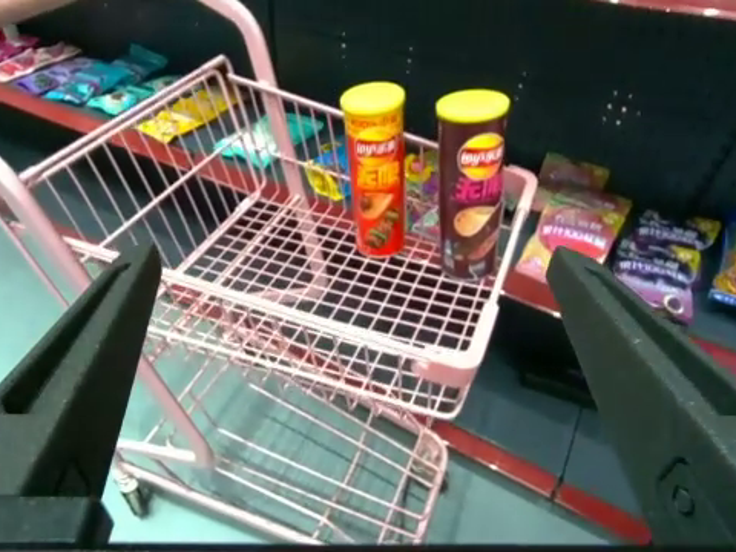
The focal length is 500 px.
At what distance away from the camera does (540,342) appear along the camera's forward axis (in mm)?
1160

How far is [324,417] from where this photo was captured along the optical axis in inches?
44.67

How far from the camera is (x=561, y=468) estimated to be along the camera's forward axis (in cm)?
100.5

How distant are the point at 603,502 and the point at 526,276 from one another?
0.50m

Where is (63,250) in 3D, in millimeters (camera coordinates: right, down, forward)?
(-282, -23, 438)

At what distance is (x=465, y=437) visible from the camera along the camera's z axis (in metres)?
1.04

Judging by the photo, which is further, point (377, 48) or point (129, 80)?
point (129, 80)

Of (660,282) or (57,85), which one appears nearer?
(660,282)

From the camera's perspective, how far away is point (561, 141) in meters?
0.94

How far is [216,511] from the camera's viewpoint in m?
0.98

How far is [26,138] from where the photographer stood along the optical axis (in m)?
1.80

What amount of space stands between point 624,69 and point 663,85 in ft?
0.20

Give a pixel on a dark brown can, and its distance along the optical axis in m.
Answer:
(471, 175), 0.524 m

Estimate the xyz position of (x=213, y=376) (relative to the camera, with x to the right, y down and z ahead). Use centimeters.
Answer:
(-37.5, 24.5, 118.0)

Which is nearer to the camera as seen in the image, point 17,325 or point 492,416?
point 492,416

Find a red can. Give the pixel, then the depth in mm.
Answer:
(377, 169), 577 mm

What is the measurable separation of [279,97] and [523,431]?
80.6 centimetres

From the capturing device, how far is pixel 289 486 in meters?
1.01

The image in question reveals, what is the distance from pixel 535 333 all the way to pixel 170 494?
873 millimetres
